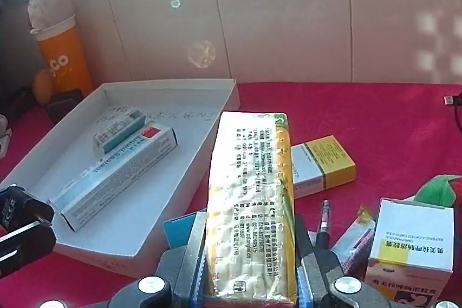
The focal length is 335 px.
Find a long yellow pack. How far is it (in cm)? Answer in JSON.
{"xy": [251, 206], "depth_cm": 10.2}
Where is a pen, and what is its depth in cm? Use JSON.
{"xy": [324, 216], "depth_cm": 26.3}
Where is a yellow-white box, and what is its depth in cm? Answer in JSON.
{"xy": [320, 162], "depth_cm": 32.7}
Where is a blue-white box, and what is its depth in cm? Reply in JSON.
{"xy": [410, 244], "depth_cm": 16.8}
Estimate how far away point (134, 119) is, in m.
0.409
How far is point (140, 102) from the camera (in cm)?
53.3
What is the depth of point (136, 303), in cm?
7.0
